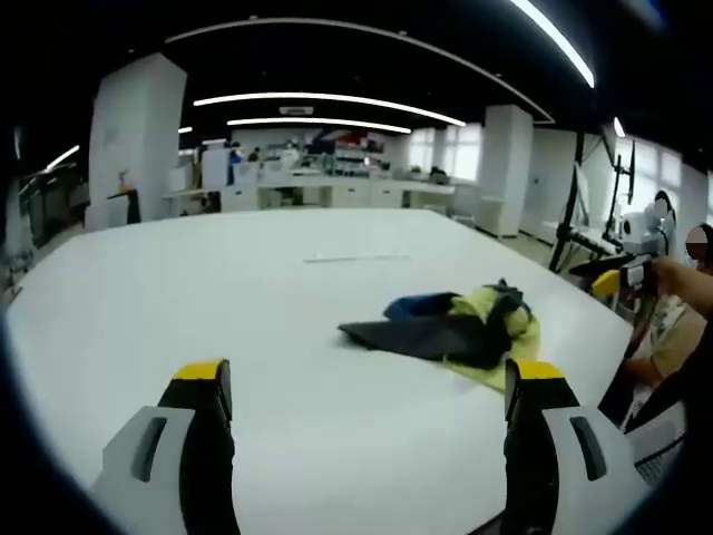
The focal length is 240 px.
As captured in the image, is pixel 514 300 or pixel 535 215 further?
pixel 535 215

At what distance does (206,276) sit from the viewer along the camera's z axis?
1.415 feet

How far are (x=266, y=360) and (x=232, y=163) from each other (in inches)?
95.62

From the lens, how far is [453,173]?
18.056 feet

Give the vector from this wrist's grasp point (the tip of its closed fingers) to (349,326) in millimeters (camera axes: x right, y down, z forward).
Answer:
(-20, 38, 191)

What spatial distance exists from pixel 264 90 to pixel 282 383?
5.57m

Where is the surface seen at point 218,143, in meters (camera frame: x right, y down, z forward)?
(-1.535, -1.234, 1.891)

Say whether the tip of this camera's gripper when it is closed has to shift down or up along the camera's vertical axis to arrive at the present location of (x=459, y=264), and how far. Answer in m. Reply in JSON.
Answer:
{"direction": "up", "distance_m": 0.042}

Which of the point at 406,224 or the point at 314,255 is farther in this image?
the point at 406,224

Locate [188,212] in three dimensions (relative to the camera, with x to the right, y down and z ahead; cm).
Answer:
(-219.4, -60.9, 228.0)

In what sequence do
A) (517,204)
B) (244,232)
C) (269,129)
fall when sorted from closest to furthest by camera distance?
(244,232)
(517,204)
(269,129)

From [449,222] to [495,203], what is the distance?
347.5 centimetres

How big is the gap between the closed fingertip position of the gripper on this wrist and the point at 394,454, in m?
0.14

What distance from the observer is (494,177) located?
12.924 ft

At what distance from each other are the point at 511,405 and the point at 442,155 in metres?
6.74

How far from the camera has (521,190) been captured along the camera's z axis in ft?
12.48

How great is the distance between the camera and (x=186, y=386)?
6.2cm

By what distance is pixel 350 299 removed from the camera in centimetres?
41.7

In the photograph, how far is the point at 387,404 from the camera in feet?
0.74

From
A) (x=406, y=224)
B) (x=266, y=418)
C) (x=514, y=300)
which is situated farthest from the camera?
(x=406, y=224)

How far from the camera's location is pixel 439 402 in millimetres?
225

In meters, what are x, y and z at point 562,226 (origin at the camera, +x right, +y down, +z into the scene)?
(0.784, -0.139, 0.697)

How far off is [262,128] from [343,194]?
17.437ft

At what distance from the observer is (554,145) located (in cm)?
327.6

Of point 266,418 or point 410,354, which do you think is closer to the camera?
point 266,418

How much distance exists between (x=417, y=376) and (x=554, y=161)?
5384 millimetres

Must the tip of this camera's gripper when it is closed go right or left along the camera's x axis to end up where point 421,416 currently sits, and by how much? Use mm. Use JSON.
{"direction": "right", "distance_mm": 62}
